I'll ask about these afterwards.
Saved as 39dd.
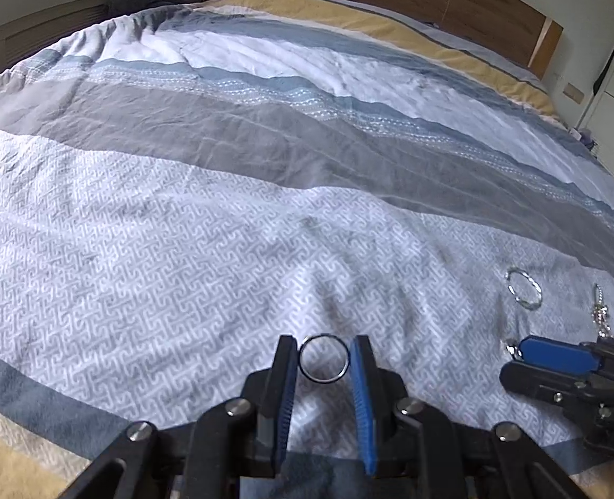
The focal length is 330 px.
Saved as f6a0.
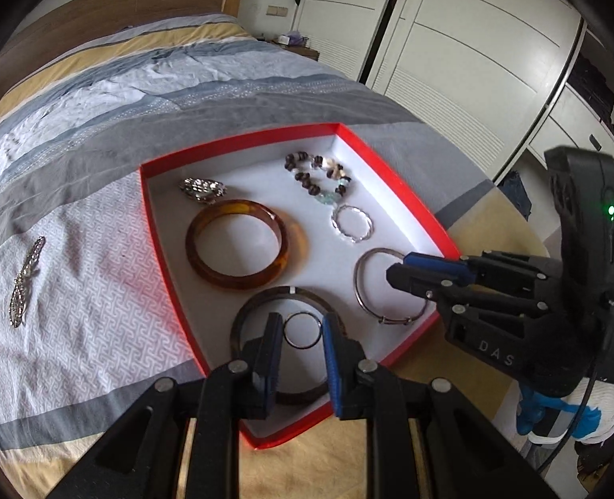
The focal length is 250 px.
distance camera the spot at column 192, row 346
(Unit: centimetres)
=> 10.1 cm
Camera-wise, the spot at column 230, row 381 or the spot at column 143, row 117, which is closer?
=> the spot at column 230, row 381
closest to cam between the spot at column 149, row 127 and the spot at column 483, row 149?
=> the spot at column 149, row 127
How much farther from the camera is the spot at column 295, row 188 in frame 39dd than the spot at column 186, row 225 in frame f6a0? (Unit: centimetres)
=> 6.5 cm
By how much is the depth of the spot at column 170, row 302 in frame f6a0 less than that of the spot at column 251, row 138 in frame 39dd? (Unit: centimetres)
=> 17.0 cm
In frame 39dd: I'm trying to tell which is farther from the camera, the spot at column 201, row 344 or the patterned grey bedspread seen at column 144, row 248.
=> the patterned grey bedspread seen at column 144, row 248
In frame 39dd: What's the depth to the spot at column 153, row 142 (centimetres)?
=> 24.4 cm
